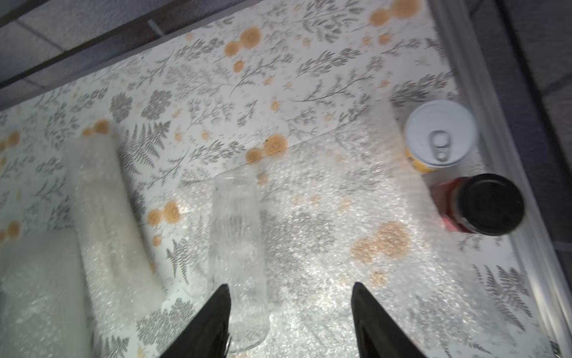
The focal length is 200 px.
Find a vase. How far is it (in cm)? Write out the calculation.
Pixel: (238, 247)
Opposite edges: (207, 262), (264, 257)
Span in the image = √((264 − 207)² + (262 − 257)²) = 57 px
Actual span ≈ 9.9 cm
Distance from the camera = focal length × actual span ÷ span in the image = 200 × 9.9 ÷ 57 = 34.7 cm
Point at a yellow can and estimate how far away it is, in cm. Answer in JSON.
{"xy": [439, 137], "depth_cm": 23.2}
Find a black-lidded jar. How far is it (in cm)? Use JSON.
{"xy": [482, 204], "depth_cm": 19.4}
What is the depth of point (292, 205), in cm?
31.8
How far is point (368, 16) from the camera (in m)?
0.333
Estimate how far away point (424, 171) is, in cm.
26.0
